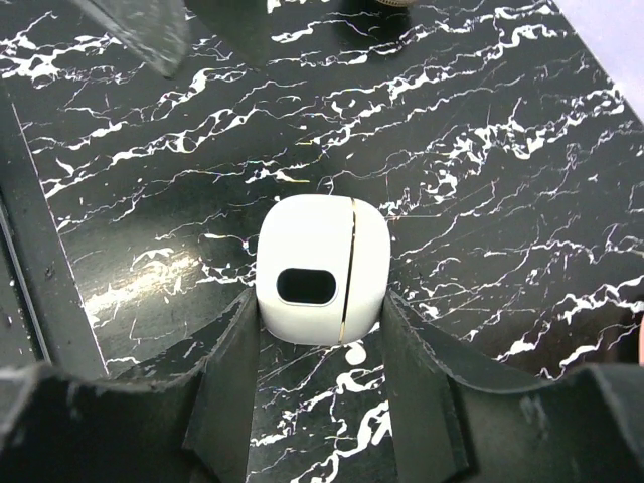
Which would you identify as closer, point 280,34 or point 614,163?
point 280,34

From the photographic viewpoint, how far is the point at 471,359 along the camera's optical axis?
8.1 centimetres

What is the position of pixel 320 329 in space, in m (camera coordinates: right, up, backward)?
(-0.002, -0.028, -0.134)

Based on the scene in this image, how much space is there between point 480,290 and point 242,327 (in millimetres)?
353

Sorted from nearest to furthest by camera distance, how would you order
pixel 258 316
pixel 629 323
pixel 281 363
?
pixel 258 316
pixel 281 363
pixel 629 323

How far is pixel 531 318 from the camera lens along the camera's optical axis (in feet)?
1.343

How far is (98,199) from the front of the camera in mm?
365

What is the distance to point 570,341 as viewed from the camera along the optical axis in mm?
409

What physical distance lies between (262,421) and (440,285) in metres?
0.214

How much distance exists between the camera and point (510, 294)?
0.413 meters

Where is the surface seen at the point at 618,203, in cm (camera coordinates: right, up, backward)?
(35.9, 5.2, -47.8)

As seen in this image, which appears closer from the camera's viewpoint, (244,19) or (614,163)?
(244,19)

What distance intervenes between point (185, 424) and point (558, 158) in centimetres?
53.8

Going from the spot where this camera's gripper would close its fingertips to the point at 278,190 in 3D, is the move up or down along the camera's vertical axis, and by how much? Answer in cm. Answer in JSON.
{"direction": "up", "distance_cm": 7.5}

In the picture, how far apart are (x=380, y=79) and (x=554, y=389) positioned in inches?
18.88

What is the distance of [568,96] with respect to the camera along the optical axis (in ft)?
1.698

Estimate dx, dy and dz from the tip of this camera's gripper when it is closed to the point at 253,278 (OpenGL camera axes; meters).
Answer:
(-0.066, -0.011, -0.220)

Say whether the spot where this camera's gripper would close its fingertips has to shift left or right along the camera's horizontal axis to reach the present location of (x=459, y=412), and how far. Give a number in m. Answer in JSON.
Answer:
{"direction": "right", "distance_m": 0.022}

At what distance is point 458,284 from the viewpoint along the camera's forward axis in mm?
406

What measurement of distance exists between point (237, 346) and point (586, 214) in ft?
1.625

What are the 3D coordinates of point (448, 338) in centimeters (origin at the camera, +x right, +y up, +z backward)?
(3.0, -2.2, -9.5)

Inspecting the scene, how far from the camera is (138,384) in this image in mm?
62

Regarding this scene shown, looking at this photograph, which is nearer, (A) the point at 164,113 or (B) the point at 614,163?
(A) the point at 164,113

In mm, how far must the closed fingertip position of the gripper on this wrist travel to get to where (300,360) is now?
223

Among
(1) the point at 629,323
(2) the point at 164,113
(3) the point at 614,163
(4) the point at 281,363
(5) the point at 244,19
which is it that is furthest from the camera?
(3) the point at 614,163

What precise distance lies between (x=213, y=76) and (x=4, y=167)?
21.8cm

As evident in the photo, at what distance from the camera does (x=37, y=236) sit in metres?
0.348
